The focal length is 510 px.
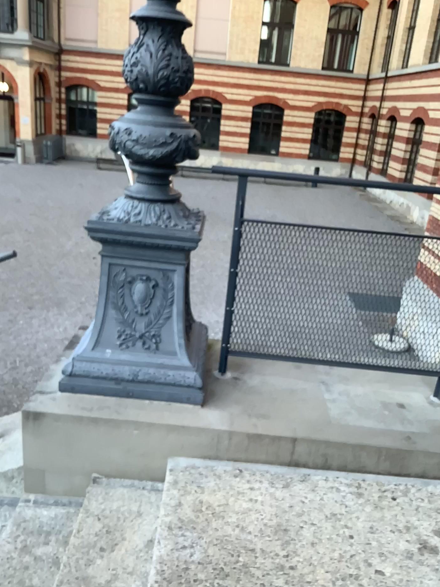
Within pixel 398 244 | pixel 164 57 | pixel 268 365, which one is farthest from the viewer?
pixel 268 365

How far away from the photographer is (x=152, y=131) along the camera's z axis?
2.00m

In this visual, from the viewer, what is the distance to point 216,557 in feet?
5.63

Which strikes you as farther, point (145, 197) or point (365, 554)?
point (145, 197)

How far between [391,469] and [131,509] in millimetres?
1103

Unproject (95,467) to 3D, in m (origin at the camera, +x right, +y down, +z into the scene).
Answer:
(-0.54, 0.76, 2.22)

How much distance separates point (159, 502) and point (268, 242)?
3.93 feet

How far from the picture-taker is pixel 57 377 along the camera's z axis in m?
2.31

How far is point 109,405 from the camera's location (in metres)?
2.18

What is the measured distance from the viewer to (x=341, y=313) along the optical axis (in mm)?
2401

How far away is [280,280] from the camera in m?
2.35

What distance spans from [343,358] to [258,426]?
595mm

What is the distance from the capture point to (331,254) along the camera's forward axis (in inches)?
90.7

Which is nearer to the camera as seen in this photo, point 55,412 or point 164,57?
point 164,57

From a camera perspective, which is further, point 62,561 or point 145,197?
point 145,197

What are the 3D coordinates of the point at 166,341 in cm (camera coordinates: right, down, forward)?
(-24, 21, 226)

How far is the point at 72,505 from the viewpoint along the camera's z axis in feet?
7.29

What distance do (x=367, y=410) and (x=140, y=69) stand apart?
178 centimetres

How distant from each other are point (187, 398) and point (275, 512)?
1.96 ft

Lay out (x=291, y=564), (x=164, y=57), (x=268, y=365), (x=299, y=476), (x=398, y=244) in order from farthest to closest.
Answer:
(x=268, y=365) → (x=398, y=244) → (x=299, y=476) → (x=164, y=57) → (x=291, y=564)

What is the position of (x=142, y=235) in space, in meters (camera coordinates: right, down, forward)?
(-0.32, -0.24, 2.08)

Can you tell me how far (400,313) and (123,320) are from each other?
1286 millimetres

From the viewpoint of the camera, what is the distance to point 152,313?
222cm
